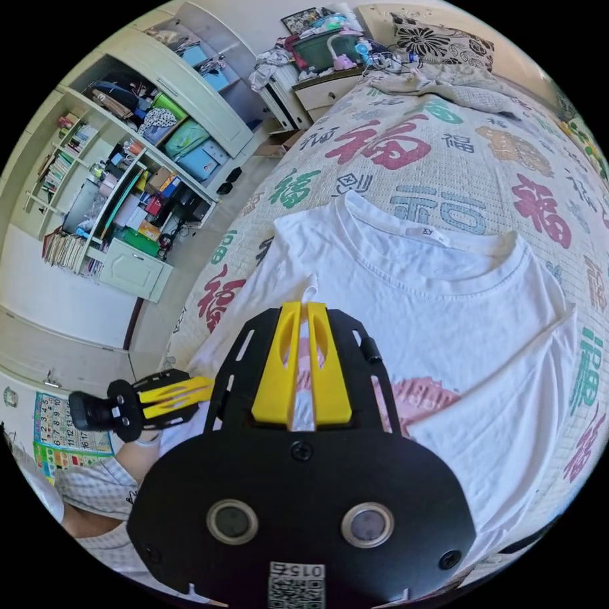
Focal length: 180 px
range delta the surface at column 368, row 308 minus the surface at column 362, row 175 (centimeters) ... -6.0
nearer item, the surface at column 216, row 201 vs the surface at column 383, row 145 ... surface at column 383, row 145
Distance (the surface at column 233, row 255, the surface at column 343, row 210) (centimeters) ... 21.0
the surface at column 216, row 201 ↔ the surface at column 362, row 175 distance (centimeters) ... 166.8
